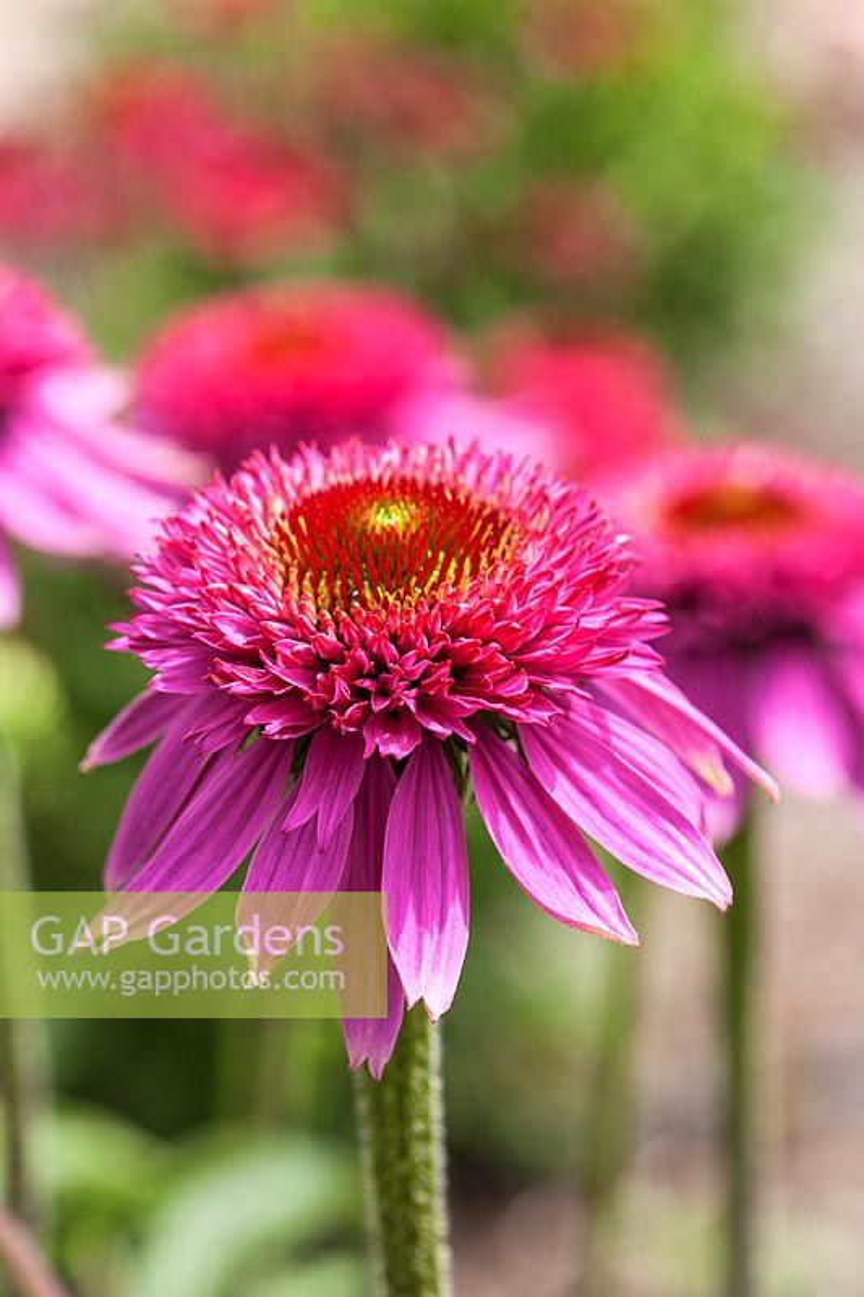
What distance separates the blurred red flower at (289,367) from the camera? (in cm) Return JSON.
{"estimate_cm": 42.1}
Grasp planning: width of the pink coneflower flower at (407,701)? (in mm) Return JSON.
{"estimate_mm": 67}
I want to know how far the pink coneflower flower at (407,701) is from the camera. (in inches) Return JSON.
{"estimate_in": 9.9}
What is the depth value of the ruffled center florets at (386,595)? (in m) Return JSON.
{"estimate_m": 0.264}
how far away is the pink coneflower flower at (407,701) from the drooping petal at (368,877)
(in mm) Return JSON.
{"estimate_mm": 19}
